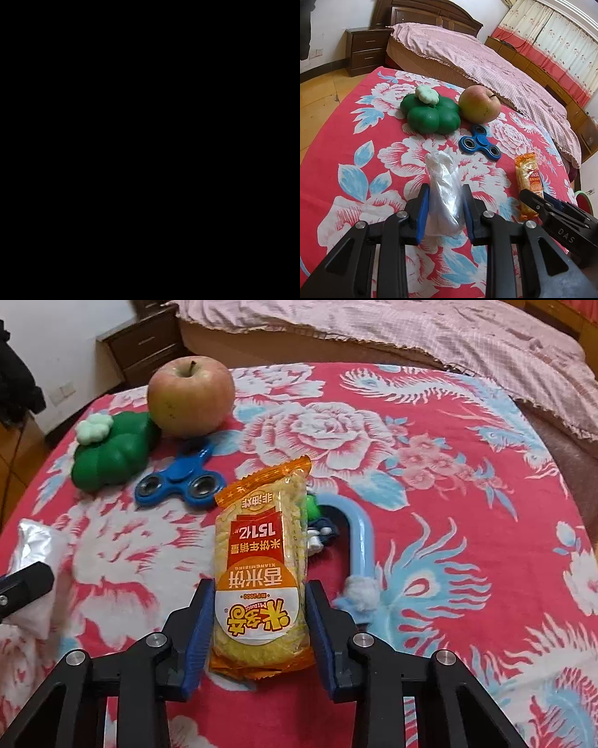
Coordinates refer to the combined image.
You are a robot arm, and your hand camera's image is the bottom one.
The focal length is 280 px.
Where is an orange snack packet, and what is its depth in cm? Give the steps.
Pixel: (263, 581)
Endpoints: (213, 569), (307, 568)
Size in pixels = sqrt((307 - 213)^2 + (569 - 568)^2) = 94 px
Actual size ≈ 4.0 cm
Distance from the camera = focal length * actual size / size in pixels = 280 * 4.0 / 94 = 11.9 cm
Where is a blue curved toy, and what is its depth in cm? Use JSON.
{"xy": [355, 540], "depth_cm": 12.6}
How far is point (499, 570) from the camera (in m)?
0.114
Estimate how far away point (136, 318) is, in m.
1.211
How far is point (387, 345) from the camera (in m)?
0.519
